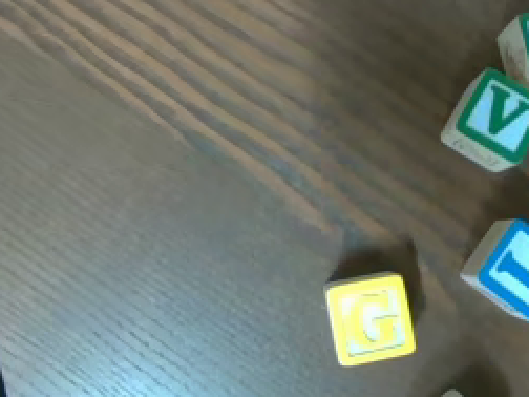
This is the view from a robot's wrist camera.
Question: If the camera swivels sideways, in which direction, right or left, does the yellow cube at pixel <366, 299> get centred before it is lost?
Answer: Right

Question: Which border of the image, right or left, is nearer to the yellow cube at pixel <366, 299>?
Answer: Right

